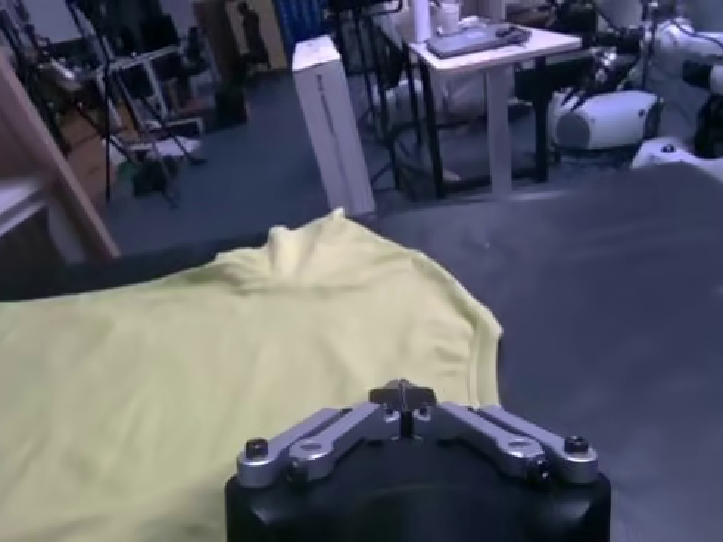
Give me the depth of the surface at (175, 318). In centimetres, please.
46.9cm
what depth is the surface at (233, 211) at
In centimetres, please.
297.5cm
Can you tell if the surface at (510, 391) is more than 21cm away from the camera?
yes
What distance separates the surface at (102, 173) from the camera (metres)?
3.736m
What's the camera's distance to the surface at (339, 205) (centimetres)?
124.8cm
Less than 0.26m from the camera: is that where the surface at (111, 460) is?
no
